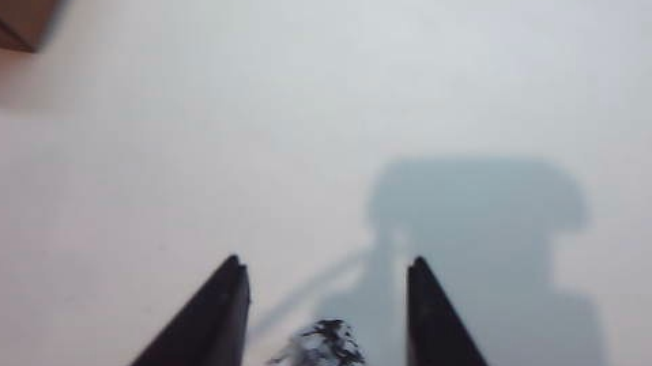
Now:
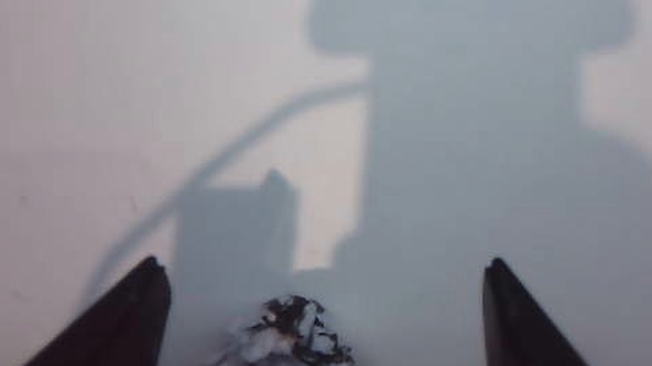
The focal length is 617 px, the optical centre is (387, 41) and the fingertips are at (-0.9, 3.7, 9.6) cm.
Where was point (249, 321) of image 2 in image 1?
[307, 330]
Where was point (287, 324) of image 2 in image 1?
[330, 331]
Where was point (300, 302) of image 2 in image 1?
[338, 321]
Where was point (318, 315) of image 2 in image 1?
[348, 329]
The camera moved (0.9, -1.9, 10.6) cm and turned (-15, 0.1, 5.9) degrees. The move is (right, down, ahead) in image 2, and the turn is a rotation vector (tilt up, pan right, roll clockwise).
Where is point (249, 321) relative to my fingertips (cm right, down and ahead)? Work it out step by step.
In image 1: (307, 330)
Lens distortion: small
Without the rotation = (307, 330) rotated by (15, -0.1, -5.9) degrees = (332, 157)
Disparity in y = 157 − 321 = -164 px
Pixels from centre = 157 − 41 = 116 px
Depth = (focal length × move down − pixels from centre × move ahead) / disparity = (617 × (-1.9) − 116 × 10.6) / (-164) = (-1172.3 − 1229.6) / (-164) = -2401.9 / (-164) = 14.6 cm
Right of the camera = (x − centre x) × depth / focal length = (249 − 387) × 14.6 / 617 = -3.3 cm
Down from the camera = (y − centre y) × depth / focal length = (321 − 41) × 14.6 / 617 = 6.6 cm
From the fingertips = (right, down, depth) − fingertips = (-3.3, 6.6, 14.6) − (-0.9, 3.7, 9.6) = (-2.4, 2.9, 5.0) cm
If I closed now, would that point be between the fingertips? no
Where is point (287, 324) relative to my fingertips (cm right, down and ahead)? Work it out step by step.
In image 1: (330, 331)
Lens distortion: small
Without the rotation = (330, 331) rotated by (15, -0.1, -5.9) degrees = (353, 156)
Disparity in y = 156 − 324 = -168 px
Pixels from centre = 156 − 41 = 115 px
Depth = (focal length × move down − pixels from centre × move ahead) / disparity = (617 × (-1.9) − 115 × 10.6) / (-168) = (-1172.3 − 1219) / (-168) = -2391.3 / (-168) = 14.2 cm
Right of the camera = (x − centre x) × depth / focal length = (287 − 387) × 14.2 / 617 = -2.3 cm
Down from the camera = (y − centre y) × depth / focal length = (324 − 41) × 14.2 / 617 = 6.5 cm
From the fingertips = (right, down, depth) − fingertips = (-2.3, 6.5, 14.2) − (-0.9, 3.7, 9.6) = (-1.4, 2.8, 4.6) cm
If I closed now, would that point be between the fingertips? no
